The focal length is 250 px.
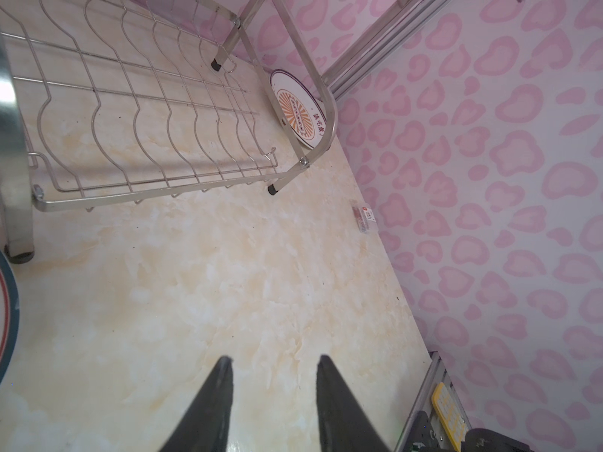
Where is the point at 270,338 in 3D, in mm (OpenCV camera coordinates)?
(-40, 129, 309)

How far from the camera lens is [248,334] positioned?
28.8 centimetres

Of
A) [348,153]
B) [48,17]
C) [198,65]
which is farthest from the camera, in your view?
[348,153]

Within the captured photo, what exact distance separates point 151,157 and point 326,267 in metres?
0.316

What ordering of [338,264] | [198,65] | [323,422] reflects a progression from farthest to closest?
[338,264], [198,65], [323,422]

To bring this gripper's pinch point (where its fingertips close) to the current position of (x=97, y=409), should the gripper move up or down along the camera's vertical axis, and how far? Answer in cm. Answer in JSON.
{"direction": "down", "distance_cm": 7.4}

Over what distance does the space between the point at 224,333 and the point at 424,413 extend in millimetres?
448

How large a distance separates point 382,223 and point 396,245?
6.8 centimetres

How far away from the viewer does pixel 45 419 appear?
147 millimetres

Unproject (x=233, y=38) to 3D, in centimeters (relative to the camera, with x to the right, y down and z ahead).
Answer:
(-10.9, -27.7, 38.9)

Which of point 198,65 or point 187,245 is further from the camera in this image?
point 198,65

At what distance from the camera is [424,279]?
708mm

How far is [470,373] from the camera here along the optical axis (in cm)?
66.8

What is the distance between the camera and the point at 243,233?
0.337 m

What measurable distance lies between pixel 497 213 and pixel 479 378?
0.370 metres

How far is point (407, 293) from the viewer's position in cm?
73.5

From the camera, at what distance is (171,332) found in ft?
0.737

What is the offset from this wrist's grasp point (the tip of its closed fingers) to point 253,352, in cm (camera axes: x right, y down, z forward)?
(-4.4, 8.4, 19.0)

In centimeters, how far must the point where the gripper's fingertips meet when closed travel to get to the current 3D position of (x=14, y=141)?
13.7

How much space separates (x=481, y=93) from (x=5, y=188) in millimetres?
785

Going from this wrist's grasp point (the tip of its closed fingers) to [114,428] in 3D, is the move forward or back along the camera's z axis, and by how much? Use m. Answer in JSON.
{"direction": "forward", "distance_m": 0.078}

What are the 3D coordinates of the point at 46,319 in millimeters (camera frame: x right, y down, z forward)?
(-184, 63, 162)

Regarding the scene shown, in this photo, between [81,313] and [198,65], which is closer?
[81,313]

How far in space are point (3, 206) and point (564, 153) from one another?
80.4 centimetres

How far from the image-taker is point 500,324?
62.9 cm

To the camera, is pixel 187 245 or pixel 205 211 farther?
pixel 205 211

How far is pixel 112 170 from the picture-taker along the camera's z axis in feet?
0.771
